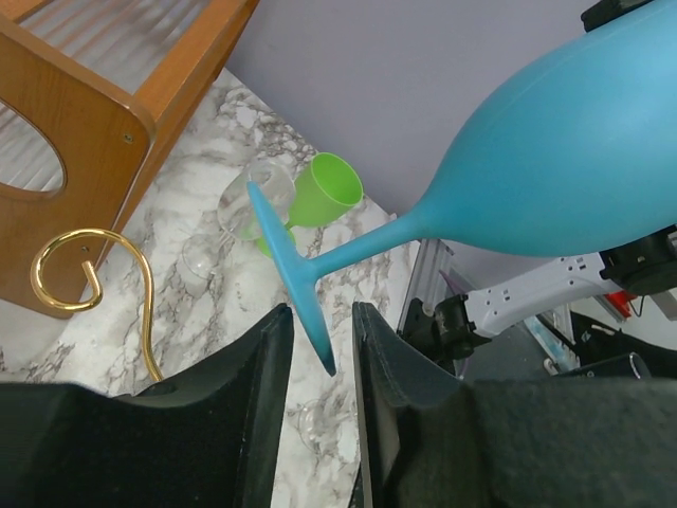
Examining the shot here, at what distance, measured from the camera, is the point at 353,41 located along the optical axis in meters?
0.723

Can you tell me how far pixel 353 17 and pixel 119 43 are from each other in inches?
21.06

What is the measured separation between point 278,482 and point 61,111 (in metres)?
0.437

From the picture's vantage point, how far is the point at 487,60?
0.685m

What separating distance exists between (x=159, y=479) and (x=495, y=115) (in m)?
0.128

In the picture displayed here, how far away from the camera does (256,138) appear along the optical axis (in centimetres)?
73.5

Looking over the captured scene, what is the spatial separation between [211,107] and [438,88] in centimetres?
39.8

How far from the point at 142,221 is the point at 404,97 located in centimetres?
50.5

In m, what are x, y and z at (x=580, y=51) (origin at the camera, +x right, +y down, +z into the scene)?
(0.067, -0.059, 0.116)

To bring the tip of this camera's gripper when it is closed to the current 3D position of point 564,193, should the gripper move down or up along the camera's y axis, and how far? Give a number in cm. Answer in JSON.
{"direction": "up", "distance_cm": 3.8}

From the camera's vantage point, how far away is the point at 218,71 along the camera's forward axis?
0.710 metres

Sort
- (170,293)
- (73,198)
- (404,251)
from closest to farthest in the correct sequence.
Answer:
1. (73,198)
2. (170,293)
3. (404,251)

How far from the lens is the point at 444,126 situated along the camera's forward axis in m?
0.777

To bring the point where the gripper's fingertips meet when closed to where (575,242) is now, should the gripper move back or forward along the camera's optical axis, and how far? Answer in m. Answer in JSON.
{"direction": "back", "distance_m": 0.018}

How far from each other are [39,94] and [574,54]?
0.246 meters

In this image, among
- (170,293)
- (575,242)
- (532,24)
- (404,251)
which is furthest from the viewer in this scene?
(404,251)

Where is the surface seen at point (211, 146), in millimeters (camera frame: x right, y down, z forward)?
(-210, -180, 659)

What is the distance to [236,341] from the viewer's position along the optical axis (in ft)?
0.342

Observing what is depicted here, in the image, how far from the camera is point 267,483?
0.095m

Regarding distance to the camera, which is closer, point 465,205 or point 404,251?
point 465,205

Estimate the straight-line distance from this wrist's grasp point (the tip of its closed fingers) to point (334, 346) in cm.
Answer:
49.0

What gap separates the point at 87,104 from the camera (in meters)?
0.215

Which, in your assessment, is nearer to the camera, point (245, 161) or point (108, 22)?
point (108, 22)

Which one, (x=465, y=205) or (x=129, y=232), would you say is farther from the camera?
(x=129, y=232)

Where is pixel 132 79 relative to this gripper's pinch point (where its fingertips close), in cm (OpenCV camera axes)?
(-12.3, -13.0, 10.5)

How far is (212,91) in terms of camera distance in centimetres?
71.8

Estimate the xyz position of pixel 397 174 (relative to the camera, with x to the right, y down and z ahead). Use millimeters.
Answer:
(114, -178, 866)
